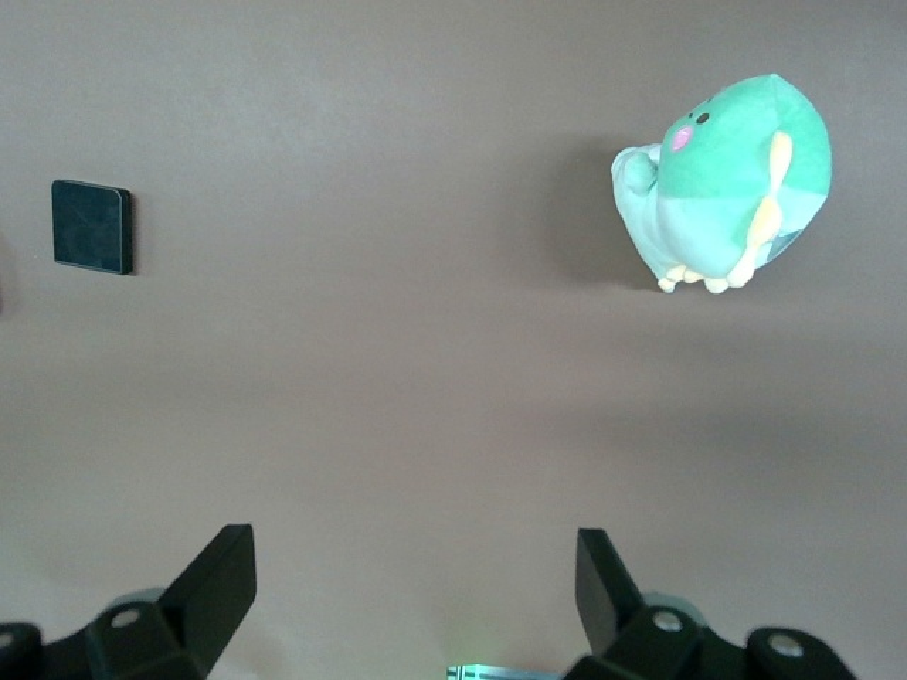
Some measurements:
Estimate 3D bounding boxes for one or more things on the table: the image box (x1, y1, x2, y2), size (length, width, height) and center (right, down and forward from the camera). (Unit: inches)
- teal plush toy: [612, 74, 832, 293], [4.6, 4.3, 7.3], [7.4, -4.4, 16.2] in

